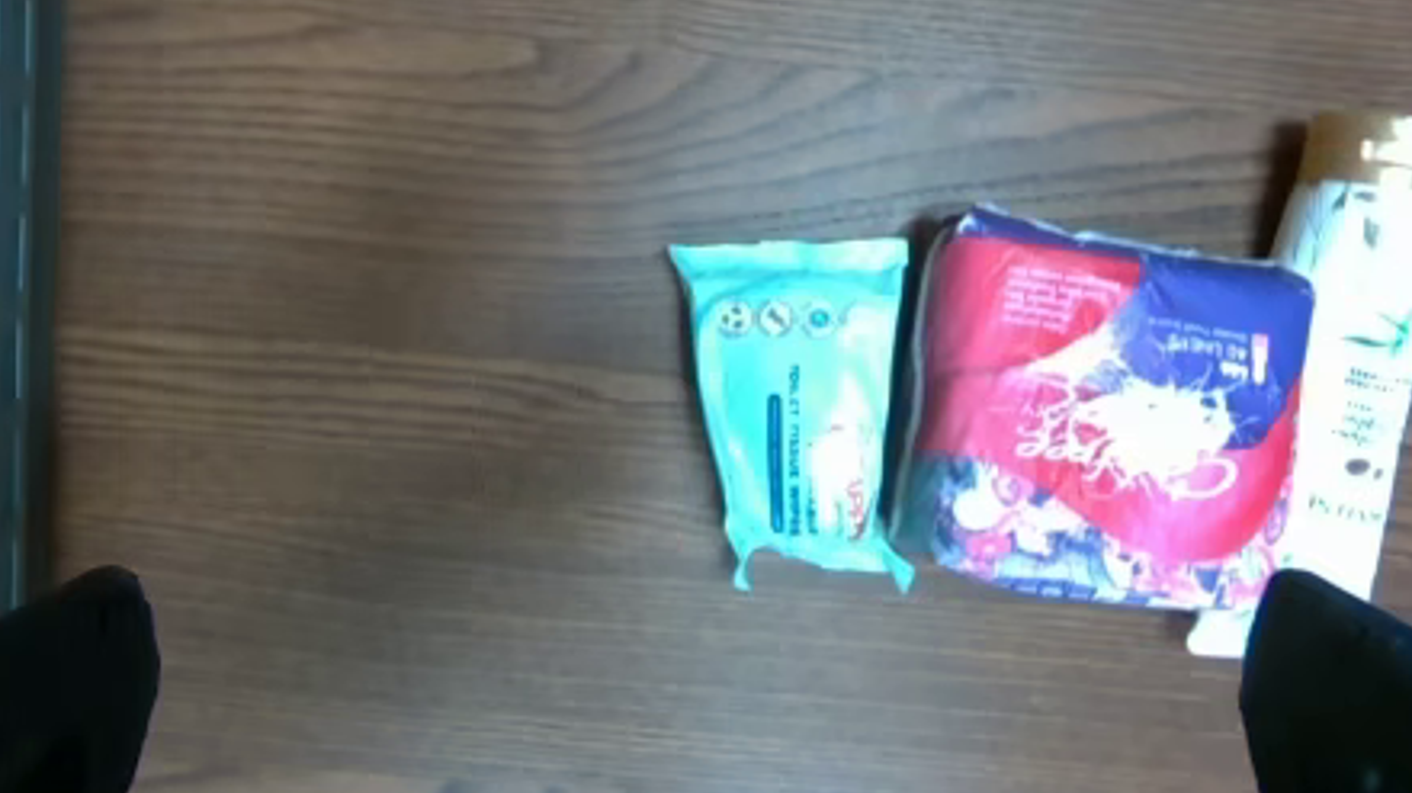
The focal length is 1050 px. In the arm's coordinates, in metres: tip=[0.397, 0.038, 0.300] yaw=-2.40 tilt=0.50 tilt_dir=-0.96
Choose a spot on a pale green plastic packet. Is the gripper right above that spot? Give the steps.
Pale green plastic packet: at (794, 303)
Where the gripper would land: (625, 377)
Error right in the picture ~ 0.060 m
Error up in the picture ~ 0.029 m
Picture right, in the arm's axes = (cos(yaw), sin(yaw)) = (cos(-2.40), sin(-2.40)) = (-0.737, -0.675)
Picture up, in the arm's axes = (-sin(yaw), cos(yaw)) = (0.675, -0.737)
Move = error right * picture right + error up * picture up = 0.060 * (-0.737, -0.675) + 0.029 * (0.675, -0.737) = (-0.025, -0.062) m
Goal = tip + move = (0.397, 0.038) + (-0.025, -0.062) = (0.372, -0.024) m
Length of the move = sqrt((-0.025)**2 + (-0.062)**2) = 0.067 m
Lined up (within 0.02 m)? 0.067 >= 0.02, so no
